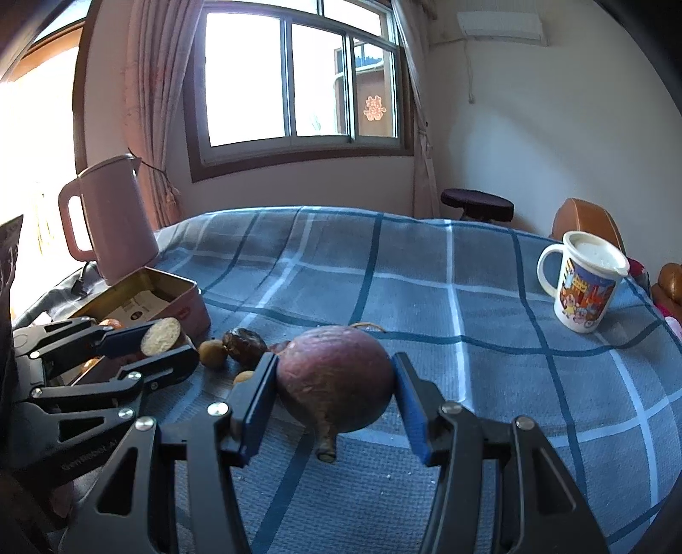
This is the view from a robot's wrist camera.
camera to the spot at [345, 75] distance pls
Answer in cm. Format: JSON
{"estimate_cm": 138.4}
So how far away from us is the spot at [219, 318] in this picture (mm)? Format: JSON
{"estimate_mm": 273}
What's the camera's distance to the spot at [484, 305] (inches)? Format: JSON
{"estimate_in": 10.4}
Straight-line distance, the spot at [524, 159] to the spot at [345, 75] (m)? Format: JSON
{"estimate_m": 1.615}
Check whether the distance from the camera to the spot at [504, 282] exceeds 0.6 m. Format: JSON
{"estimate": false}
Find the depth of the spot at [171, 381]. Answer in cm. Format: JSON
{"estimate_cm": 12.0}
